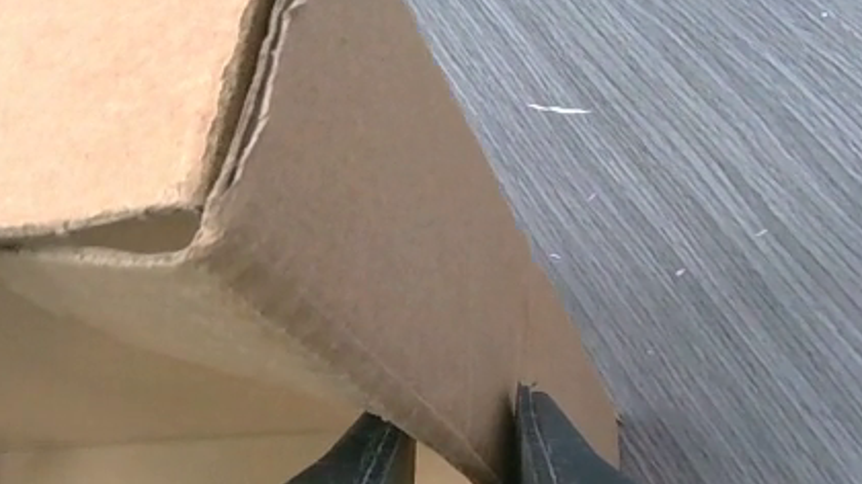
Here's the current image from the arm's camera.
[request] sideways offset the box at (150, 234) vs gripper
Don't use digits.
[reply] Left twenty-nine millimetres
